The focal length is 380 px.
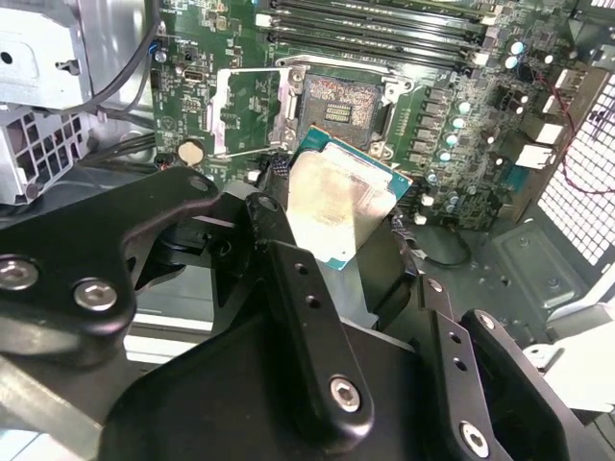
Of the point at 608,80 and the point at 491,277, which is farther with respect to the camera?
the point at 491,277

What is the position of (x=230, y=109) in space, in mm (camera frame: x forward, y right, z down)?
(295, -58, -93)

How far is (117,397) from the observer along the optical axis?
6.0 centimetres

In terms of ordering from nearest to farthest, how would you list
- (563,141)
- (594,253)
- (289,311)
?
(289,311) → (594,253) → (563,141)

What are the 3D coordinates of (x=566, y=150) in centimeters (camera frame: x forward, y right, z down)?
(27.1, 18.7, -5.6)

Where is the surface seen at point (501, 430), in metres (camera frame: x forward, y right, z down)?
(0.090, 0.047, 0.048)

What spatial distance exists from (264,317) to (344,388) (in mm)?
23

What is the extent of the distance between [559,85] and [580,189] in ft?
0.248

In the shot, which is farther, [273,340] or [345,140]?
[345,140]

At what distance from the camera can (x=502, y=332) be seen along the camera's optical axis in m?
0.108

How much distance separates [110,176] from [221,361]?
12.82 inches

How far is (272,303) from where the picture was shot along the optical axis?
8.0cm

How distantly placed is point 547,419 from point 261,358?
0.221 feet

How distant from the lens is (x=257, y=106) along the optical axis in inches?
11.54

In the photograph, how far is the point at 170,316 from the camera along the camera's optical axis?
21.8cm

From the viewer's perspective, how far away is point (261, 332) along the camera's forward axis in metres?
0.075

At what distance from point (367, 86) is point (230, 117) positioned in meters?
0.108

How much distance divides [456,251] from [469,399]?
0.886 ft

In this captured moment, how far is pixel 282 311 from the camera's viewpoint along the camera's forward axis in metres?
0.075

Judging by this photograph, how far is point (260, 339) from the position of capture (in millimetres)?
73

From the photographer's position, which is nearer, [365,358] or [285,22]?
[365,358]

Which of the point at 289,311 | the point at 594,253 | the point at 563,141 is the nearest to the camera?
the point at 289,311

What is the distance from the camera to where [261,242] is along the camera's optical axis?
0.093 meters
